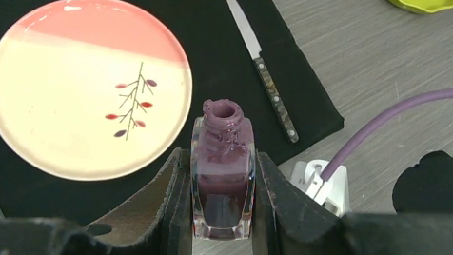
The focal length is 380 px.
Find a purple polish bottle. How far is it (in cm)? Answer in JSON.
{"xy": [222, 140], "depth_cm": 11.8}
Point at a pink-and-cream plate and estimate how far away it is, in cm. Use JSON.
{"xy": [88, 80], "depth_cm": 40.7}
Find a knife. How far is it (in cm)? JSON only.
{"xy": [249, 37], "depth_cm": 48.1}
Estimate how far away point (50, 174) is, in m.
0.372
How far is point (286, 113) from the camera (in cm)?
45.4
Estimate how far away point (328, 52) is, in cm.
51.8
